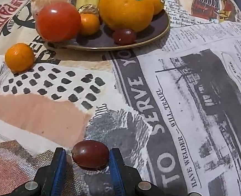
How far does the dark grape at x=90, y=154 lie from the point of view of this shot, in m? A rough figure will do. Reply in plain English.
Seen from the camera, the dark grape at x=90, y=154 lies at a depth of 0.11 m.
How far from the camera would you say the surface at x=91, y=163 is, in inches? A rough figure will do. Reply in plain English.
Along the camera's viewing axis, the surface at x=91, y=163 is 4 in out.
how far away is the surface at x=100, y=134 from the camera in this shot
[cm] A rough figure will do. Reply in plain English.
The surface at x=100, y=134 has a depth from the camera of 13 cm.
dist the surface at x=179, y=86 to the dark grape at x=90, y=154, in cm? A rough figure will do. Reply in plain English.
The straight-line distance between the surface at x=179, y=86 and the dark grape at x=90, y=154 is 11 cm.
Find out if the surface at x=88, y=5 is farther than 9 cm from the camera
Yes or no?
yes
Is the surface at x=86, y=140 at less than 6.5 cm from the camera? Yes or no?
no
